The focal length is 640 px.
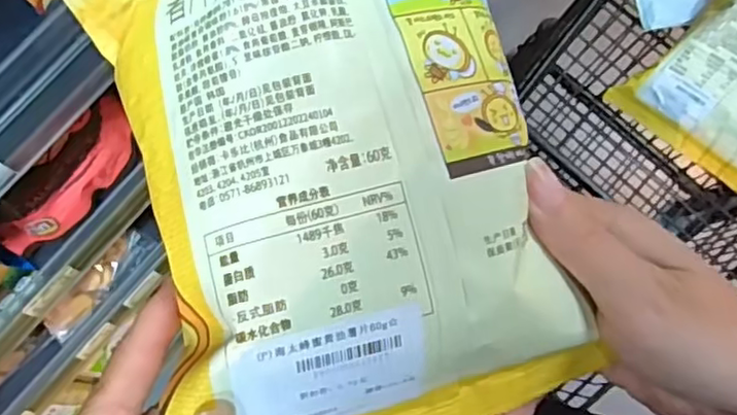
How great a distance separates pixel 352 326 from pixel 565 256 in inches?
3.37

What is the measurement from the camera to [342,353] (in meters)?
0.191

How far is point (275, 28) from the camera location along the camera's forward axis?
7.56 inches

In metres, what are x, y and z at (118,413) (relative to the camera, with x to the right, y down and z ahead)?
(-0.074, 0.061, 0.185)

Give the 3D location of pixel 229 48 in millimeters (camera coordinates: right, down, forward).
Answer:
(-43, -49, 190)

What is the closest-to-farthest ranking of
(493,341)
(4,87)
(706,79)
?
(493,341) → (4,87) → (706,79)

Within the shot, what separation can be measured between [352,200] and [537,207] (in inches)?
2.98

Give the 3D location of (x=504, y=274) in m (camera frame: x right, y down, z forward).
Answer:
(0.042, 0.020, 0.206)

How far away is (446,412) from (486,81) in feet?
0.370

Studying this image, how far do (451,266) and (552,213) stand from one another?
5.2 cm

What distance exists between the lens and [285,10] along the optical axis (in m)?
0.192

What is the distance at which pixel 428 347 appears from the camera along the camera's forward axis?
0.660ft

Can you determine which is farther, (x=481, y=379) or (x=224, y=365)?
(x=481, y=379)

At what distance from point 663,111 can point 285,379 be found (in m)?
0.631

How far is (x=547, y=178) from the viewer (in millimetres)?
232

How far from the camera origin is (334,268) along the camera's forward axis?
186 millimetres

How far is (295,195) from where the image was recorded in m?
0.185

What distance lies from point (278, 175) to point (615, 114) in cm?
62.0

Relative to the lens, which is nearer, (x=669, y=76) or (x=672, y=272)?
(x=672, y=272)

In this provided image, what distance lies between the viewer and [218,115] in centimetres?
18.9

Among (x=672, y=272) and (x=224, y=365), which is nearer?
(x=224, y=365)

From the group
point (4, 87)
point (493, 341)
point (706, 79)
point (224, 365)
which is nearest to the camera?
point (224, 365)

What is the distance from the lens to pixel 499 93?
0.217 m
